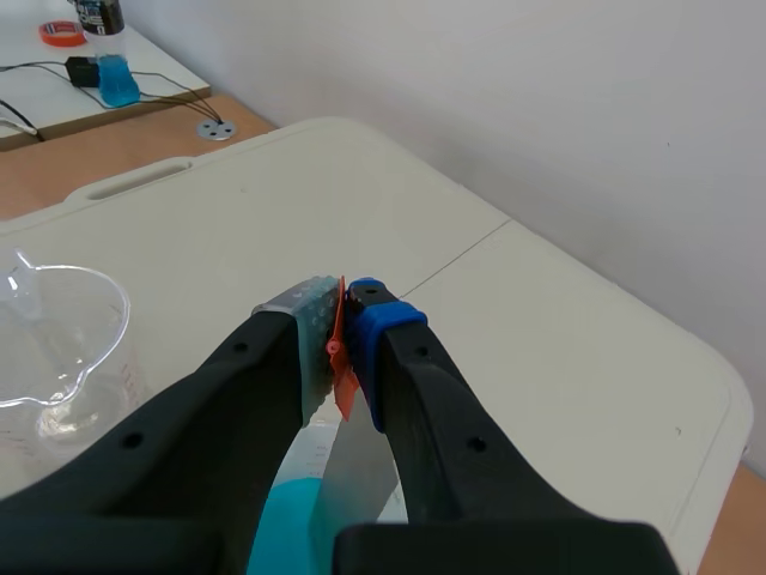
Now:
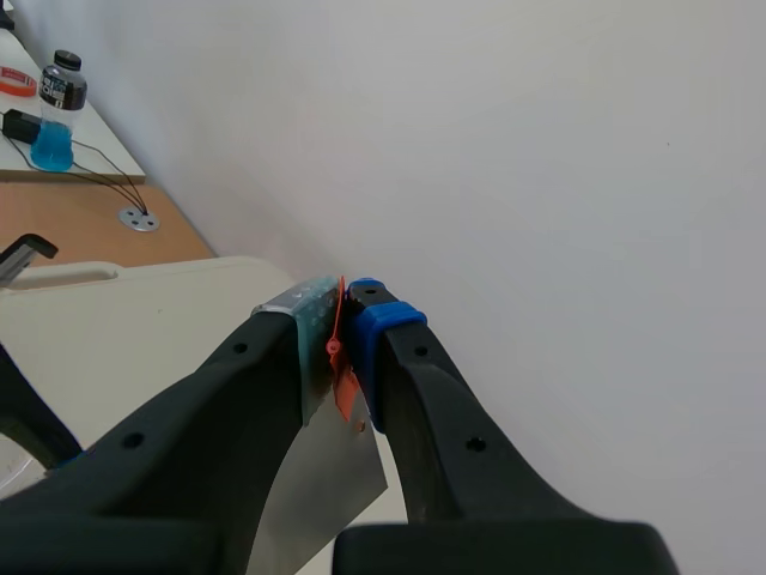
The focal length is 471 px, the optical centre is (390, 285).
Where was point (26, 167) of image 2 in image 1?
[102, 109]
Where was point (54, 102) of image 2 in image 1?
[96, 29]
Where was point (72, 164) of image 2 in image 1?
[140, 94]
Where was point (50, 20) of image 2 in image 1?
out of view
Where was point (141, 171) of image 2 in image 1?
[205, 83]
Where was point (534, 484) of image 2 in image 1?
on the gripper
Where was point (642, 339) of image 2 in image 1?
out of view
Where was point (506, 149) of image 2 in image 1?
out of view
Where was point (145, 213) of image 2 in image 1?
[220, 122]
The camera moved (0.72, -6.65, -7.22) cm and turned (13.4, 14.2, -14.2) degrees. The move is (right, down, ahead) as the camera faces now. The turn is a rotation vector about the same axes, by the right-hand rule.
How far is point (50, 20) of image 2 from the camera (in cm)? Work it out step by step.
Same point in image 1: out of view, so can't triangulate
Estimated depth ≈ 122.4 cm
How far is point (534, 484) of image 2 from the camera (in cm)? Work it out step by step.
Same point in image 1: it moves with the camera, so can't triangulate
Estimated depth ≈ 5.9 cm
